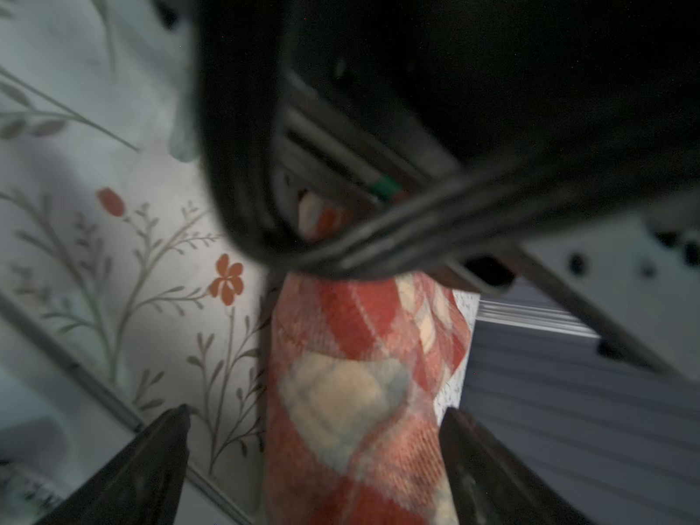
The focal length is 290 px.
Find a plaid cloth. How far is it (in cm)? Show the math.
Position in the image: (369, 343)
Edges: (267, 395), (432, 402)
Span in pixels = √((432 - 267)² + (402 - 395)²) = 165 px
Actual span ≈ 6.8 cm
Depth = focal length × actual span / span in pixels = 290 × 6.8 / 165 = 12.0 cm
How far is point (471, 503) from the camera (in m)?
0.08
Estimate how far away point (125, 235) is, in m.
0.09
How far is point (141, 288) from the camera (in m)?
0.10
